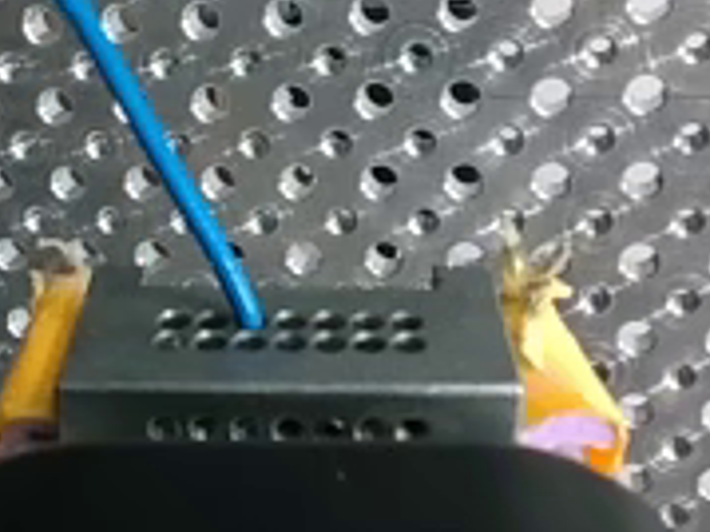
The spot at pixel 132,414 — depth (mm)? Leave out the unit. 107
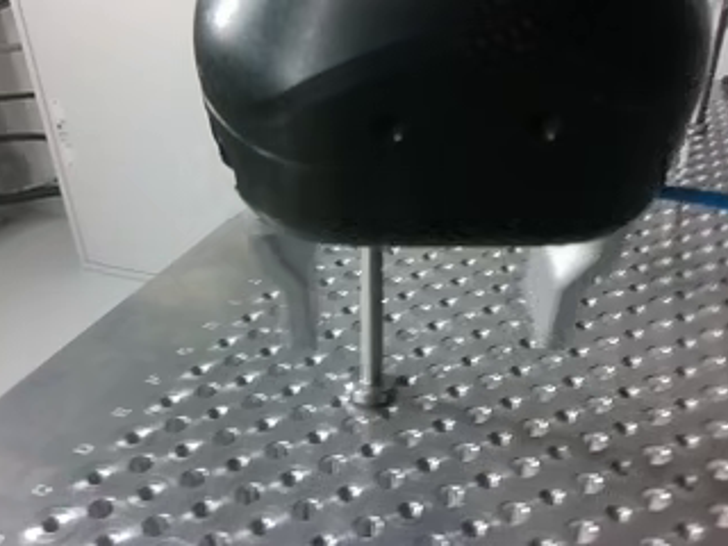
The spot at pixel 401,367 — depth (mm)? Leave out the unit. 275
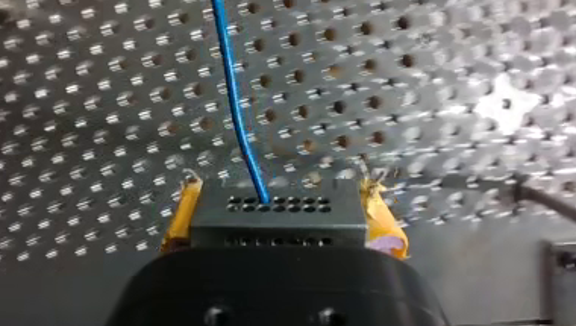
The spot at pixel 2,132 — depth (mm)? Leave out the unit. 299
